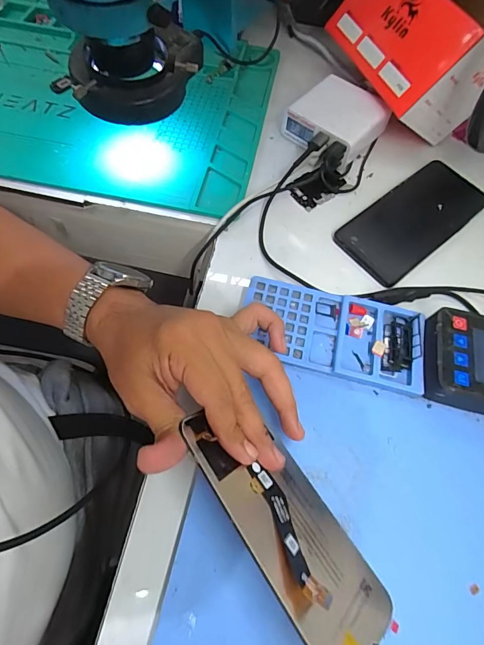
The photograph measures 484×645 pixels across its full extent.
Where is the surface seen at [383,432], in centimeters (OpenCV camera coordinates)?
(10.6, 8.0, 30.0)

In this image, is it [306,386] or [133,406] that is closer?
[133,406]

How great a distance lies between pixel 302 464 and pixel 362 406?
0.064 m

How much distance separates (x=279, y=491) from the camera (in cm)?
25.9

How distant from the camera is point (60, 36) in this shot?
18.30 inches

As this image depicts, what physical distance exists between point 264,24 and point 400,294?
0.435 meters

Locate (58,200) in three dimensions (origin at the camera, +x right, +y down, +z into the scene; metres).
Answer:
(-0.183, -0.123, 0.378)

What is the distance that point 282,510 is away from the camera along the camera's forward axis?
0.252 m

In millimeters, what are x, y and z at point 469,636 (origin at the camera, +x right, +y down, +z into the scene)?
(137, 187, 256)

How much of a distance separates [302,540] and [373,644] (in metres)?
0.061

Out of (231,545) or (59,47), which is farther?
(59,47)

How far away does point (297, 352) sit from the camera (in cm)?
31.4

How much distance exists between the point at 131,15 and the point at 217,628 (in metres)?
0.382

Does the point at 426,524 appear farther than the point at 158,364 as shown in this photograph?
Yes

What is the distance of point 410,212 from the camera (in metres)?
0.380

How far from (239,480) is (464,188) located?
37.5 centimetres

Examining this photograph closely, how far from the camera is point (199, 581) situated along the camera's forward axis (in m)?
0.257

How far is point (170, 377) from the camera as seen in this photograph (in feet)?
0.827

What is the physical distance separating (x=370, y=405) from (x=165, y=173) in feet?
0.952

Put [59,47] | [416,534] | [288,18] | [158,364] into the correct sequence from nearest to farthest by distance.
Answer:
[158,364]
[416,534]
[59,47]
[288,18]

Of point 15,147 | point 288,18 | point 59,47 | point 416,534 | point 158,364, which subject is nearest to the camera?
point 158,364

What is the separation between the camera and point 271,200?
14.63 inches

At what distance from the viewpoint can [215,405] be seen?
0.816 ft
